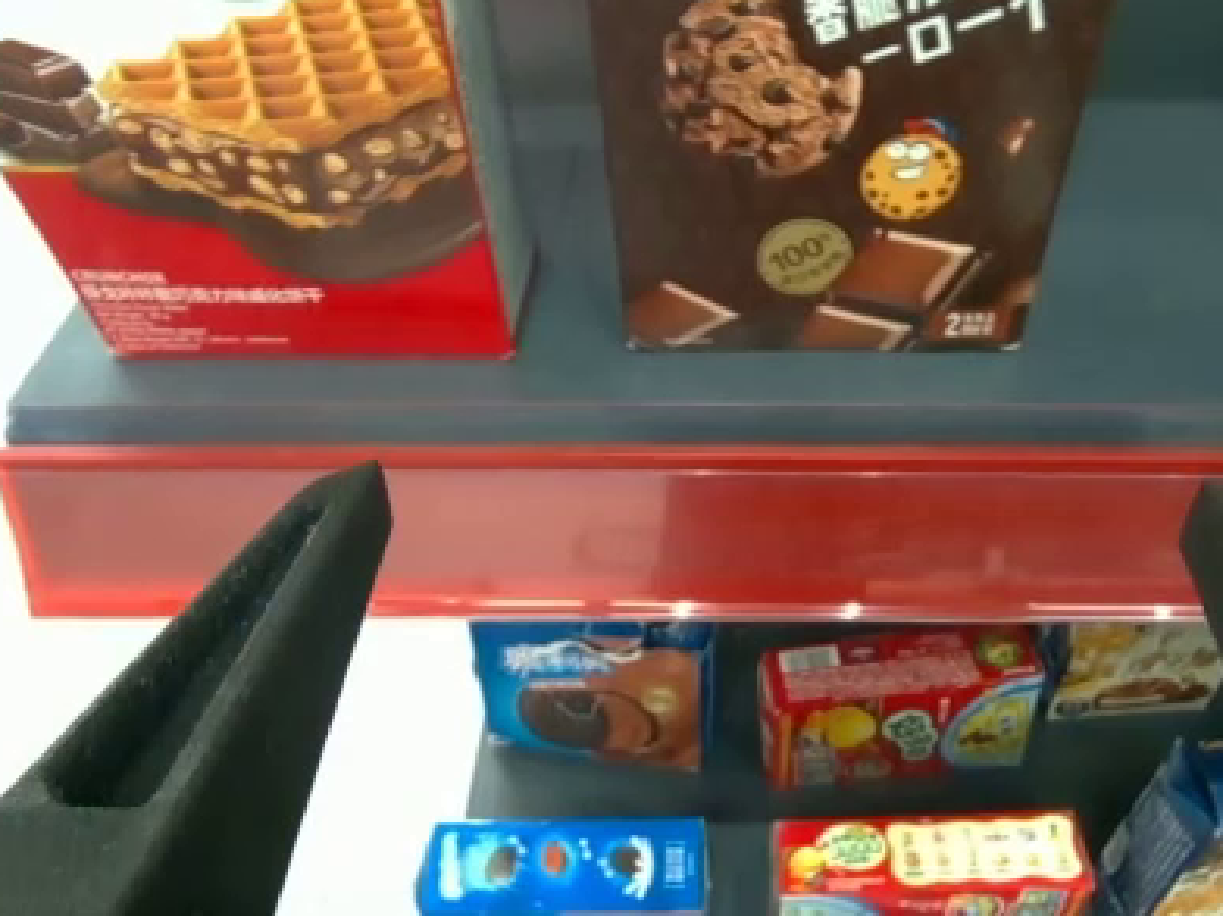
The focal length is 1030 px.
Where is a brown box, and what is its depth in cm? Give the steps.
Position in the image: (839, 120)
Edges: (611, 170), (1061, 170)
Span in the image = 1061 - 611 = 450 px
True span ≈ 8.9 cm
Distance from the camera = focal length * true span / span in the image = 1030 * 8.9 / 450 = 20.4 cm
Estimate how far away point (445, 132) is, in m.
0.19
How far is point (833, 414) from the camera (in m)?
0.23
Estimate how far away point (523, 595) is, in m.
0.24
